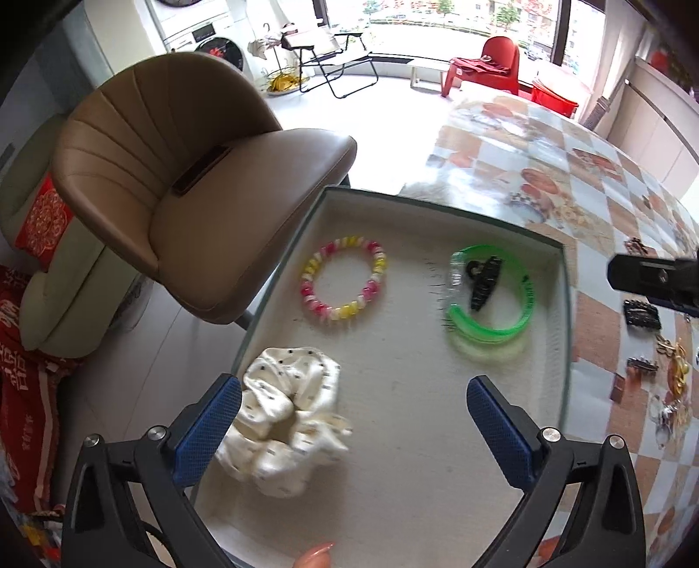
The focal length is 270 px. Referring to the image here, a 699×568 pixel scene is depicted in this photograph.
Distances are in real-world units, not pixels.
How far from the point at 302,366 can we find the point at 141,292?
3.976ft

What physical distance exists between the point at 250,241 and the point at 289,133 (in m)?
0.323

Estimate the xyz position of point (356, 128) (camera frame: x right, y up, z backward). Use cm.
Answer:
(2.1, 91.1, -124.1)

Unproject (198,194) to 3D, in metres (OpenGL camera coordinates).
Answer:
(-0.334, 0.226, -0.484)

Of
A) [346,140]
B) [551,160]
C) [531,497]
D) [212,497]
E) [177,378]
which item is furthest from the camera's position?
[177,378]

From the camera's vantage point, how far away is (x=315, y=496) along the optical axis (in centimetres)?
14.2

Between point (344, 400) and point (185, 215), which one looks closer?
point (344, 400)

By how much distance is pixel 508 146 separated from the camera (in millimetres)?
271

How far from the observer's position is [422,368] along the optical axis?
17.2 cm

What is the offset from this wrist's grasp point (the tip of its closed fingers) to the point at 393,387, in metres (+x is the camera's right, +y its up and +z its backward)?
(0.027, -0.023, -0.038)

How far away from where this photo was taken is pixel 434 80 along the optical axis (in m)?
1.374

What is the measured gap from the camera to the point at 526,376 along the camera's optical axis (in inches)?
6.28

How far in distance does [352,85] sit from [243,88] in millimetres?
1526

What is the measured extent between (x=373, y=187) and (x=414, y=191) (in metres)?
0.862

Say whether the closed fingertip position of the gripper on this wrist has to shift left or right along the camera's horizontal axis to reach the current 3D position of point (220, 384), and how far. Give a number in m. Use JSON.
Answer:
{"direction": "left", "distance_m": 0.051}

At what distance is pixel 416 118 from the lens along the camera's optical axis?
1.244 meters

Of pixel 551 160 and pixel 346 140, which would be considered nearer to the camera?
pixel 551 160

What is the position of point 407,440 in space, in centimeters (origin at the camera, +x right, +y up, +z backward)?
(3.5, -9.0, -15.3)

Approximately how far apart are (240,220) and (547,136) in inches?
20.80

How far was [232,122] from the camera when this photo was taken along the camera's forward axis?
1.721 feet

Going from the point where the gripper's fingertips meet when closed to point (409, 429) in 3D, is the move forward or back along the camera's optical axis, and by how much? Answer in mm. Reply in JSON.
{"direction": "forward", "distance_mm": 25}

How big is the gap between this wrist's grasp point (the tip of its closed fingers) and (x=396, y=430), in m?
0.062

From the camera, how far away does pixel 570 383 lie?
125mm

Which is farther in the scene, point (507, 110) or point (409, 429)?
point (507, 110)

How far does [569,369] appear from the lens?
5.08 inches

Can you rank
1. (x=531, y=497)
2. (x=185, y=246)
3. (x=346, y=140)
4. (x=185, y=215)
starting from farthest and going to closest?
1. (x=346, y=140)
2. (x=185, y=215)
3. (x=185, y=246)
4. (x=531, y=497)

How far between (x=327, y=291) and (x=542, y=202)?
0.250 metres
